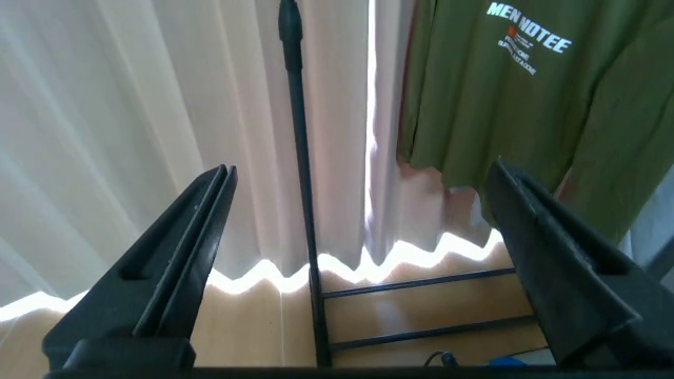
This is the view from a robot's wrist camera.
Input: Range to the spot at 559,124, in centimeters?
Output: 52.9 centimeters
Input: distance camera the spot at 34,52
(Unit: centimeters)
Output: 56.5 centimeters
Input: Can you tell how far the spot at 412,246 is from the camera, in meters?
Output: 1.074 meters
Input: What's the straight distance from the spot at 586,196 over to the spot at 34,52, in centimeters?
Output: 92.8 centimeters
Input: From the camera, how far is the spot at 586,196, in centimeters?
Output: 51.6 centimeters
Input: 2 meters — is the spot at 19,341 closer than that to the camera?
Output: yes
